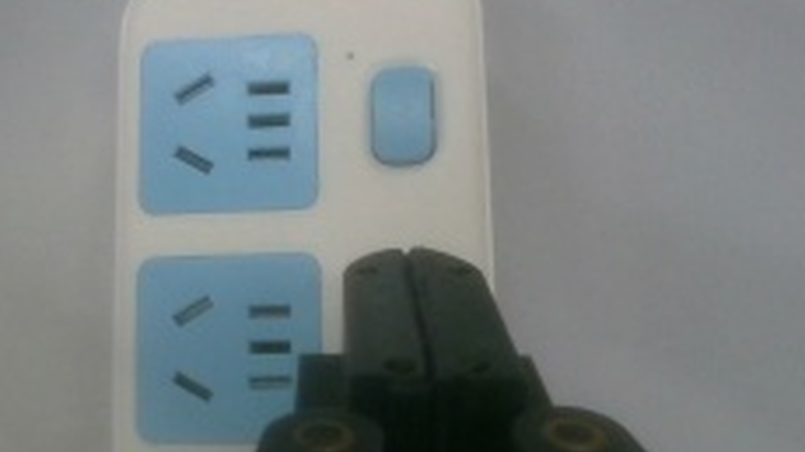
width of the blue switch button at pixel 404,106? Roughly is fine.
=> 1 cm
What size is the blue switch button at pixel 404,106 along its longest edge? Roughly is fine.
=> 2 cm
Tell me how far into the scene the blue switch button at pixel 404,106 sits, measured from the camera. Roughly is fine.
=> 14 cm
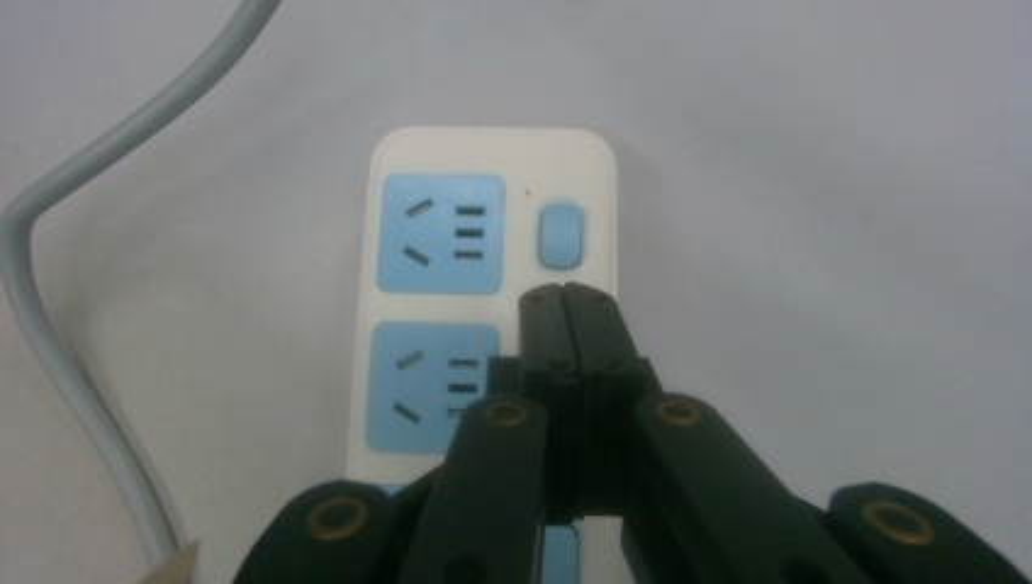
What size is the small blue switch along its longest edge? Roughly is fine.
=> 2 cm
Tell me how far into the scene the power strip sits, measured from the camera. Roughly is fine.
=> 15 cm
